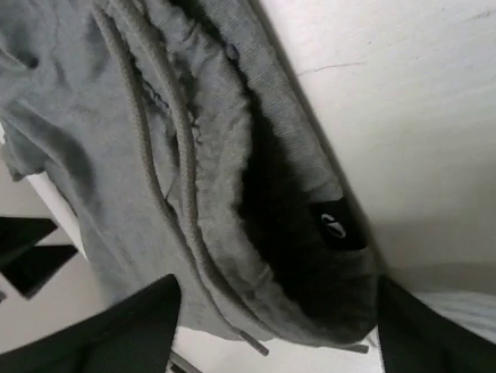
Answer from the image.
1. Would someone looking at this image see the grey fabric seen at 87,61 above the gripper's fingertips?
yes
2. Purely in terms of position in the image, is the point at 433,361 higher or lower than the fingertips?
lower
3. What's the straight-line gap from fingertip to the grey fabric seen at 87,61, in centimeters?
13 cm
